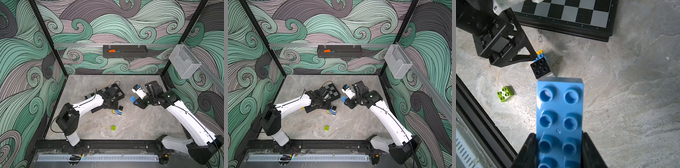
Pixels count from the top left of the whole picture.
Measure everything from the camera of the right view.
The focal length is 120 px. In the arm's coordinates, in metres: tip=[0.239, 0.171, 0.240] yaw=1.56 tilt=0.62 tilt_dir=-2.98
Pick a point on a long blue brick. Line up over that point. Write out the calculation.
Long blue brick: at (559, 113)
Where the gripper would land: (557, 138)
Error right in the picture: about 0.004 m
Error up in the picture: about 0.021 m
Picture right, in the arm's axes = (cos(yaw), sin(yaw)) = (cos(1.56), sin(1.56)) = (0.011, 1.000)
Picture up, in the arm's axes = (-sin(yaw), cos(yaw)) = (-1.000, 0.011)
Move = error right * picture right + error up * picture up = 0.004 * (0.011, 1.000) + 0.021 * (-1.000, 0.011) = (-0.021, 0.004) m
New position = tip + move = (0.239, 0.171) + (-0.021, 0.004) = (0.218, 0.175) m
Length of the move = sqrt((-0.021)^2 + 0.004^2) = 0.021 m
Lined up to begin with (within 0.02 m)? 0.021 >= 0.02, so no
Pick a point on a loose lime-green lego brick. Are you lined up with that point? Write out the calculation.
Loose lime-green lego brick: at (505, 93)
Where the gripper would land: (557, 138)
Error right in the picture: about -0.173 m
Error up in the picture: about 0.023 m
Picture right, in the arm's axes = (cos(yaw), sin(yaw)) = (cos(1.56), sin(1.56)) = (0.011, 1.000)
Picture up, in the arm's axes = (-sin(yaw), cos(yaw)) = (-1.000, 0.011)
Move = error right * picture right + error up * picture up = -0.173 * (0.011, 1.000) + 0.023 * (-1.000, 0.011) = (-0.025, -0.173) m
New position = tip + move = (0.239, 0.171) + (-0.025, -0.173) = (0.214, -0.002) m
Length of the move = sqrt((-0.025)^2 + (-0.173)^2) = 0.175 m
Lined up (within 0.02 m)? 0.175 >= 0.02, so no
